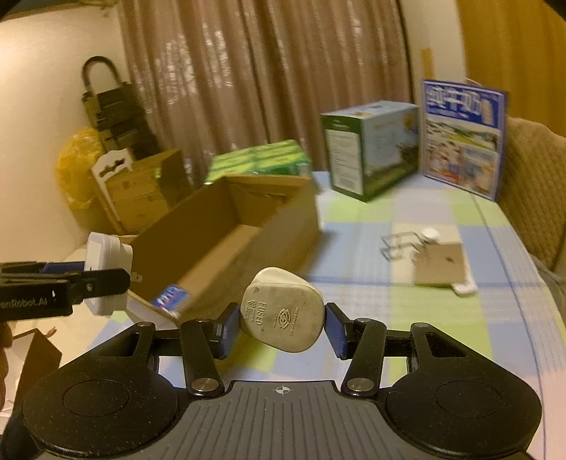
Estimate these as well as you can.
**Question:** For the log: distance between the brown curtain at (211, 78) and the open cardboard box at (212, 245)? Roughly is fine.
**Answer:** 141 cm

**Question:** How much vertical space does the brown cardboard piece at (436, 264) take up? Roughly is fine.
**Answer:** 3 cm

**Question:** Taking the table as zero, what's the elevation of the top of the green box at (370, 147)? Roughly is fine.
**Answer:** 20 cm

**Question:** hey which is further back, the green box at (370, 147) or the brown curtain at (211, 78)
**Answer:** The brown curtain

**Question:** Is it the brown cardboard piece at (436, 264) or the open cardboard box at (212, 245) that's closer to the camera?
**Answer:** The brown cardboard piece

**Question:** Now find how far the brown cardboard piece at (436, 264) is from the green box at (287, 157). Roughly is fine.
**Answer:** 45 cm

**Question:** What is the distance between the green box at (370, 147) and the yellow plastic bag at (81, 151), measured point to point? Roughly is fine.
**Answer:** 152 cm

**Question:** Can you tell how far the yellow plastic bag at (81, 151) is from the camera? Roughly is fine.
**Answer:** 114 cm

